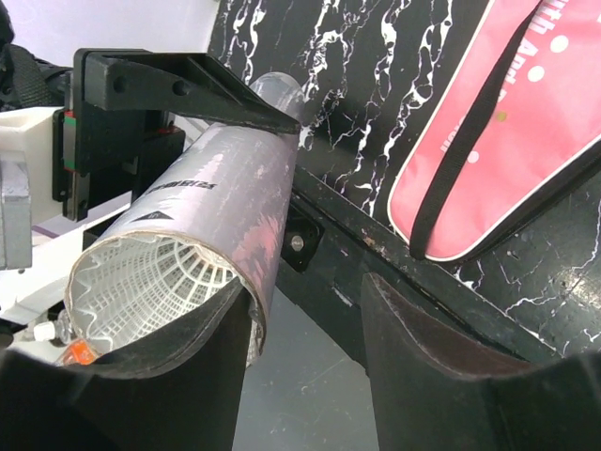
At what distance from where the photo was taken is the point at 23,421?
0.036 metres

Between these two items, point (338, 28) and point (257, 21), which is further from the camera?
point (257, 21)

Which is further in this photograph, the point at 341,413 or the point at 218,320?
the point at 341,413

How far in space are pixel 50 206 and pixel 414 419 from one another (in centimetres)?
21.2

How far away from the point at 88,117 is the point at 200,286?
10.1 cm

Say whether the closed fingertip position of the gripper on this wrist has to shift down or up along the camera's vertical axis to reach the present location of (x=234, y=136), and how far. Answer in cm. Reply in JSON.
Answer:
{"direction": "up", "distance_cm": 6.9}

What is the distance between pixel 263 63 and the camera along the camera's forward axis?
55.2cm

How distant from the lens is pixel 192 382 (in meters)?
0.073

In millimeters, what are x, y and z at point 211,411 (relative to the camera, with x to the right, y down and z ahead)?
(-19, 40, 86)

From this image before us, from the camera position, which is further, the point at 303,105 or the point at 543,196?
the point at 303,105

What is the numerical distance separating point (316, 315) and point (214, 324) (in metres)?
0.419

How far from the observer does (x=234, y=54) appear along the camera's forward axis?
23.43 inches

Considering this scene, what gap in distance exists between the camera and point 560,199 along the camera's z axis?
1.010 feet

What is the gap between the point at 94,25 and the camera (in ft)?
1.934

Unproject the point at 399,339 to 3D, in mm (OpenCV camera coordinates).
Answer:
(21, 24, 85)

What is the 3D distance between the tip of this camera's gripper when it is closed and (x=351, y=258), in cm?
32.4

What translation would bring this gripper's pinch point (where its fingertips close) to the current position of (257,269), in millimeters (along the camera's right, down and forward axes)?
(-16, -7, -16)

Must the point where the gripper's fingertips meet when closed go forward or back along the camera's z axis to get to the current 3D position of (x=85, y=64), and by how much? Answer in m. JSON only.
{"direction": "forward", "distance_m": 0.036}

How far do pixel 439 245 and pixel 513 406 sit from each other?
0.332 metres

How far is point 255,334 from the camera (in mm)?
138

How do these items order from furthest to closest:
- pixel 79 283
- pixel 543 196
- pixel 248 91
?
pixel 543 196, pixel 248 91, pixel 79 283

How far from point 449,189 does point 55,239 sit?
0.397m

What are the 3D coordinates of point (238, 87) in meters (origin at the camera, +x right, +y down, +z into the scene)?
(-0.039, -0.087, 0.259)

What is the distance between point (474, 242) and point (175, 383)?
32.2 cm

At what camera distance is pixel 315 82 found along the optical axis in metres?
0.487

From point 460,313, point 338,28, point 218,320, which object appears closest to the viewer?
point 218,320

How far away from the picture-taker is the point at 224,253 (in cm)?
12.4
